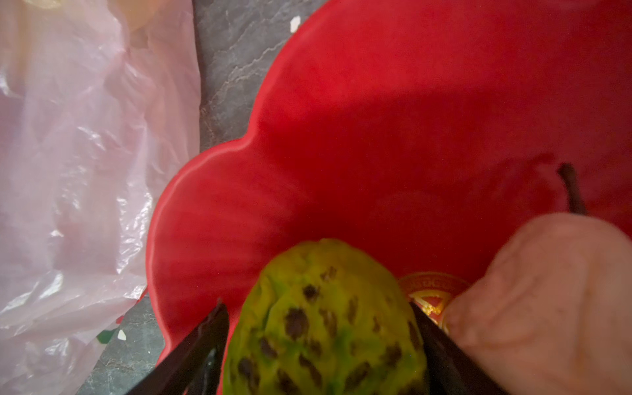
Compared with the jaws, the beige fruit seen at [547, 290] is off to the right.
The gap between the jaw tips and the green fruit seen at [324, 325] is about 35 millimeters.
